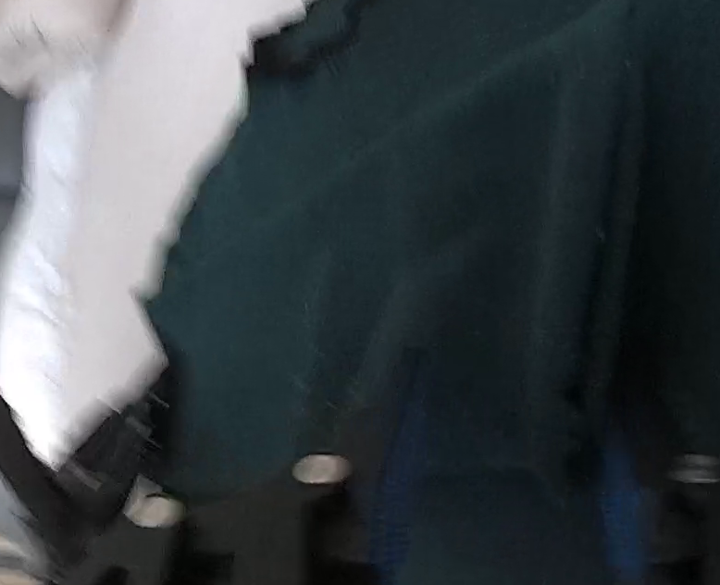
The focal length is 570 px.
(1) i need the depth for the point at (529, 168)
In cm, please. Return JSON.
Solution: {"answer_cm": 13.6}
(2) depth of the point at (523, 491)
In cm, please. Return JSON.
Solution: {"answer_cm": 13.2}
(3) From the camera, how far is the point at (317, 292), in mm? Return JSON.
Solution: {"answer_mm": 217}
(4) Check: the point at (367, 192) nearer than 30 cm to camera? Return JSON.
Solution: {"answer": true}
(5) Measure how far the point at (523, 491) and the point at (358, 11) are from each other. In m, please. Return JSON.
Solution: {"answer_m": 0.189}
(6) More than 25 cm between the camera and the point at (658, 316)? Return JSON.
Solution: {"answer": false}
